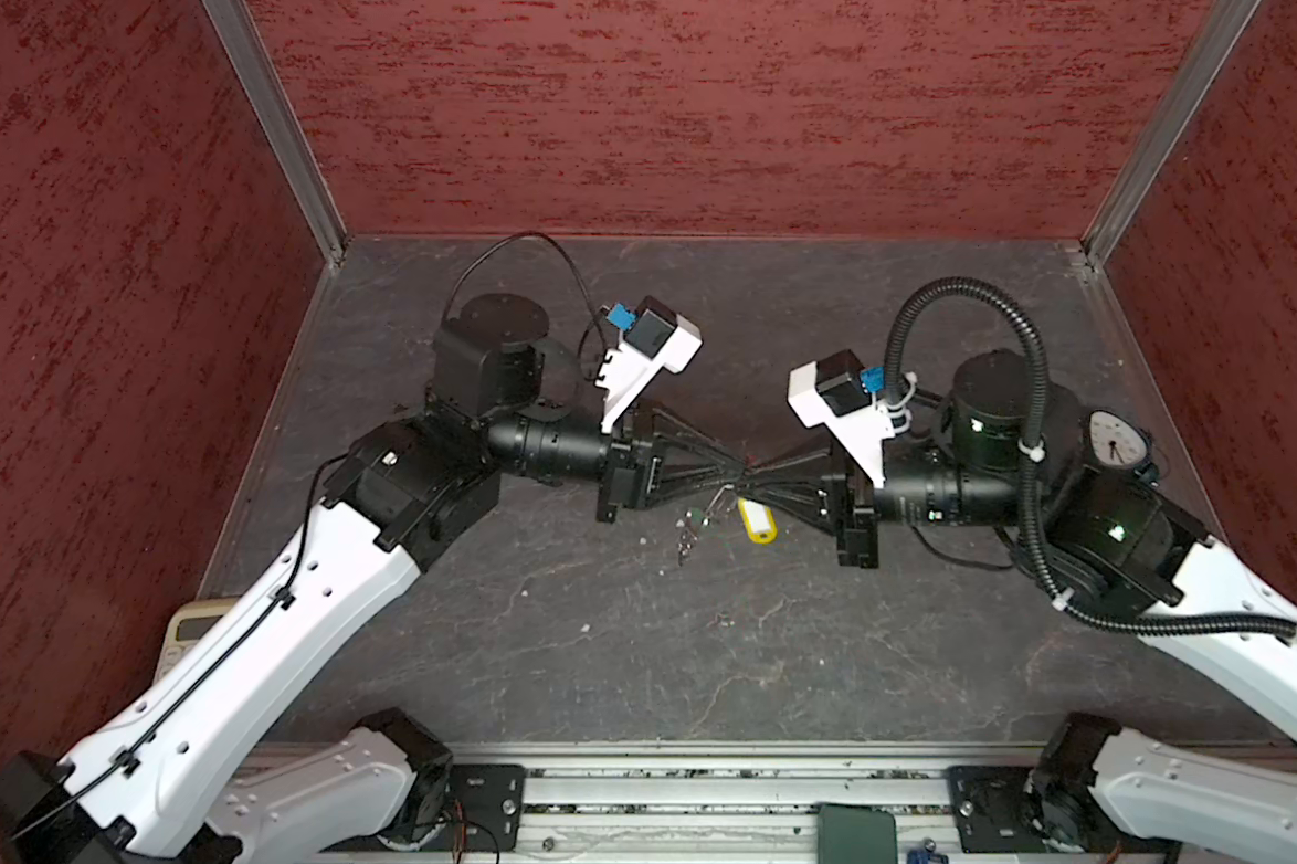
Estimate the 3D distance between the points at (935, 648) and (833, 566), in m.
0.13
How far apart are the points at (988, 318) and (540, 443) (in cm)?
81.6
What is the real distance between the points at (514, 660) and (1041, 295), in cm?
88.1
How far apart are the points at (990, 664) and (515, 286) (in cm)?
78.3
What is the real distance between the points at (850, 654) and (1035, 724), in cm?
19.2
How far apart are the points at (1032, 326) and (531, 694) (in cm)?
65.7
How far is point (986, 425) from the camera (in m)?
0.48
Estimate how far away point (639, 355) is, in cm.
54.2
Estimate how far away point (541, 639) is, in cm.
85.9
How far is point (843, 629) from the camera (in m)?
0.87
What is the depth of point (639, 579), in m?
0.90
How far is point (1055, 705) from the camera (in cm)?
82.4
